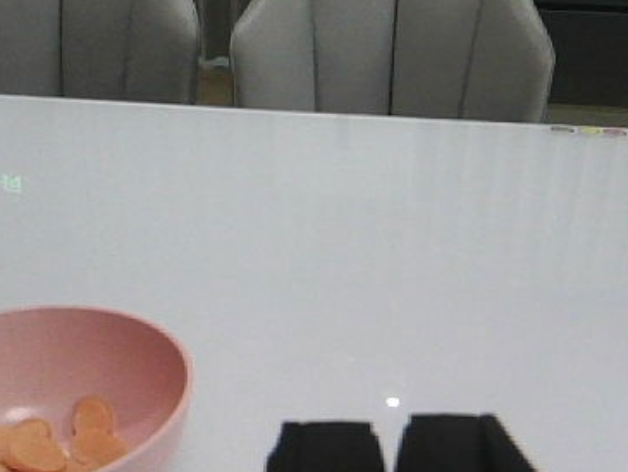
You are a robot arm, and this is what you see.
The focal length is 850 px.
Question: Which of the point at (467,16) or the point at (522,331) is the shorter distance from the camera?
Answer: point at (522,331)

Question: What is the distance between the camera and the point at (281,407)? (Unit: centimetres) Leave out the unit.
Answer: 43.5

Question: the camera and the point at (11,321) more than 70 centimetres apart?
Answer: No

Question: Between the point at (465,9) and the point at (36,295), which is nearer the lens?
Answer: point at (36,295)

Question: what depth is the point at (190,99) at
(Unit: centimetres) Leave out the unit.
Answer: 129.6

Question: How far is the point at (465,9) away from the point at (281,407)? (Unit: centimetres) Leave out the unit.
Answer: 96.5

